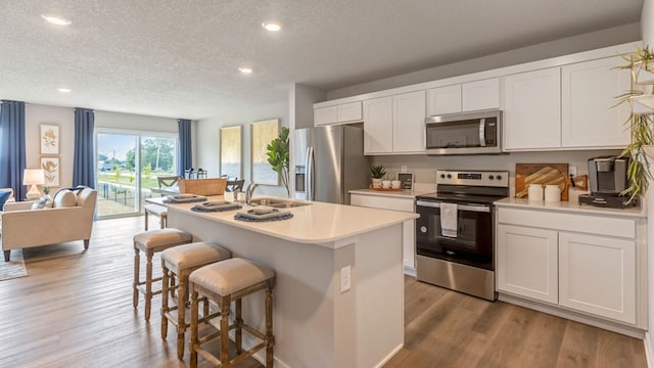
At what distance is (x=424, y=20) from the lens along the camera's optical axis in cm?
275

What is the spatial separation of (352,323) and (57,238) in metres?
4.76

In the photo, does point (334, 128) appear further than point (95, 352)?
Yes

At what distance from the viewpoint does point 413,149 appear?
12.8 ft

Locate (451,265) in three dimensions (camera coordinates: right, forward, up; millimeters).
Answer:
(1241, 3229, -812)

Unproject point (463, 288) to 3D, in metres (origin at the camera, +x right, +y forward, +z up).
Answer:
(1.33, 3.16, -1.02)

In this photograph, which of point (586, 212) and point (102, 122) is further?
point (102, 122)

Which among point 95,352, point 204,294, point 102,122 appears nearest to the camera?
point 204,294

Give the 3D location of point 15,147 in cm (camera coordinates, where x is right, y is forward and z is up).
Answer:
(-594, 617, 69)

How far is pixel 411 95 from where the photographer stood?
3865 millimetres

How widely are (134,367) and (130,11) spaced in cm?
258

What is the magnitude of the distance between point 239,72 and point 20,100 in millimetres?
4978

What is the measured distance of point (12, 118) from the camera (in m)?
6.11

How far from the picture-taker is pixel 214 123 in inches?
321

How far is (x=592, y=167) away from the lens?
8.55ft

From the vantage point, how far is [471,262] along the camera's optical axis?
3092 mm

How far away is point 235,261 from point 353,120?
2.97 m

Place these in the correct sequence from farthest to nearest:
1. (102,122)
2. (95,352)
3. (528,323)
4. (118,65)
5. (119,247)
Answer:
(102,122), (119,247), (118,65), (528,323), (95,352)

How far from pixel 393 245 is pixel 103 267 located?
370 cm

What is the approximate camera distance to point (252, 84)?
15.9ft

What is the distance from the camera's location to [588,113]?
271 cm

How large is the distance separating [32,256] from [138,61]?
3.12 meters

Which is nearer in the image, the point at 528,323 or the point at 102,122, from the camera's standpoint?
the point at 528,323
